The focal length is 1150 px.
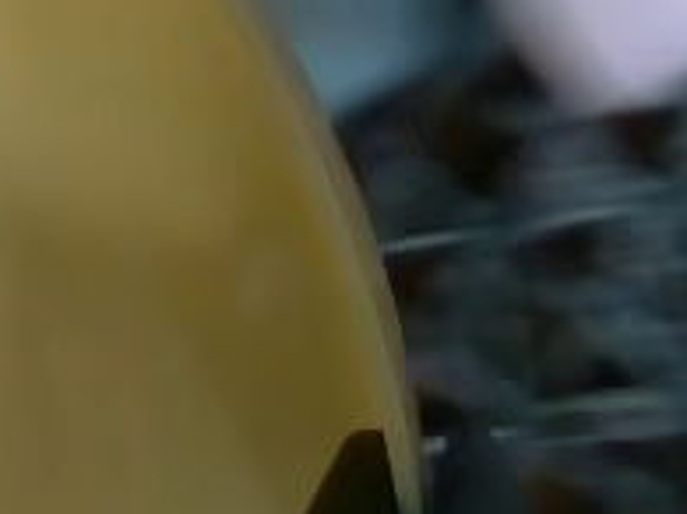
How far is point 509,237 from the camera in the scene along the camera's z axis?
333 mm

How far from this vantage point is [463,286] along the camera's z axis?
329mm

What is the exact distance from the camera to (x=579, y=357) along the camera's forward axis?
330 mm

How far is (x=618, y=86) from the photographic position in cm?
34.4

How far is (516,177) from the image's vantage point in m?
0.336

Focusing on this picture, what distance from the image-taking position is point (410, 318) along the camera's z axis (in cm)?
32.6

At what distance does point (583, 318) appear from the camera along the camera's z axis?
0.332m

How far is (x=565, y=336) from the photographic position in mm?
331
